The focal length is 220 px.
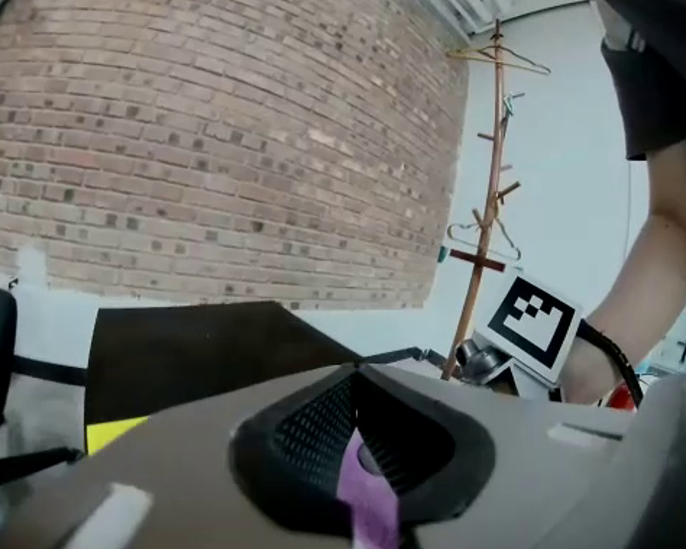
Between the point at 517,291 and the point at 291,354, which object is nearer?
the point at 517,291

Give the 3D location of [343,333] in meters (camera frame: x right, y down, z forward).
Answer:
(0.002, 0.310, 1.120)

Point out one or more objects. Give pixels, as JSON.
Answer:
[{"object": "cloth", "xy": [368, 497]}]

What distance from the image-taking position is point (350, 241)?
40.08 inches

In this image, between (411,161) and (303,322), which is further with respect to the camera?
(411,161)

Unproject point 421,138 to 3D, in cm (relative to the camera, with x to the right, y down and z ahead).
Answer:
(45.2, -78.6, 108.0)

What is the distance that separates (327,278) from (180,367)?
771 mm

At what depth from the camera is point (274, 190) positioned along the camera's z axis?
0.777m

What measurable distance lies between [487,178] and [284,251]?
4.283 ft

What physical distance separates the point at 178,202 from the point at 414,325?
144.2 cm

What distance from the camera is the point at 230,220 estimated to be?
0.727 metres

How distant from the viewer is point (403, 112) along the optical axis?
3.168 ft

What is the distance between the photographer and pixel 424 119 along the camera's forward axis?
1.054 metres

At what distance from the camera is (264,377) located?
30.0 cm

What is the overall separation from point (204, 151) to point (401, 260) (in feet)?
3.522

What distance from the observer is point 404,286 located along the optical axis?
1302 millimetres

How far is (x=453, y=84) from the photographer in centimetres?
110.8

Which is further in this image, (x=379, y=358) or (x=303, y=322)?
(x=379, y=358)
